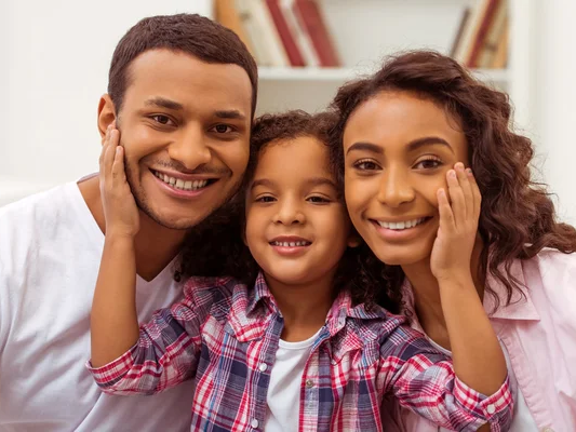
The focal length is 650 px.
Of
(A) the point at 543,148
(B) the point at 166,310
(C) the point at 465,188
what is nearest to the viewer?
(C) the point at 465,188

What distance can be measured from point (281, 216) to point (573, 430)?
2.19ft

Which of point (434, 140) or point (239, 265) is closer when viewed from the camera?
point (434, 140)

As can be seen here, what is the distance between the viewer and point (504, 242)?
48.4 inches

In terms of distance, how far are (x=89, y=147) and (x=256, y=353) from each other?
176cm

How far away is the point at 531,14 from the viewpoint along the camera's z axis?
242 centimetres

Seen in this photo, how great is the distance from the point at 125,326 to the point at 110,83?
1.69 ft

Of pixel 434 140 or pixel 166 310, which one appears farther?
pixel 166 310

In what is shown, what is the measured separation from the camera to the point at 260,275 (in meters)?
1.40

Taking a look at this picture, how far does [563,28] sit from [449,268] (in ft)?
5.62

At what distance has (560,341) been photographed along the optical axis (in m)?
1.21

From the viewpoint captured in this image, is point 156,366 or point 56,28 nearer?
point 156,366

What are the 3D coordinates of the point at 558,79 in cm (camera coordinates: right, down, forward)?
(103, -52, 251)

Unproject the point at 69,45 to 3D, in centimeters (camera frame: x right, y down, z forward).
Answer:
(-92, -72, 275)

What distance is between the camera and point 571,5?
2.44 m

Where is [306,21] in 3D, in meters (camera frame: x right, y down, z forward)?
(0.07, -0.75, 2.50)

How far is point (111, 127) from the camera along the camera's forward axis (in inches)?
52.1

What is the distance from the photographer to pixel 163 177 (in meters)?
1.30

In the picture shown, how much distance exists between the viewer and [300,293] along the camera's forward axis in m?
1.39

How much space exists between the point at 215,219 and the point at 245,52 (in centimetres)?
37

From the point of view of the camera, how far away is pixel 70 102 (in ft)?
9.07

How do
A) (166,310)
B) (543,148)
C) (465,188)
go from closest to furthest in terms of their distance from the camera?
(465,188) → (166,310) → (543,148)

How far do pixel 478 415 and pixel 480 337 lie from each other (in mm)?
132
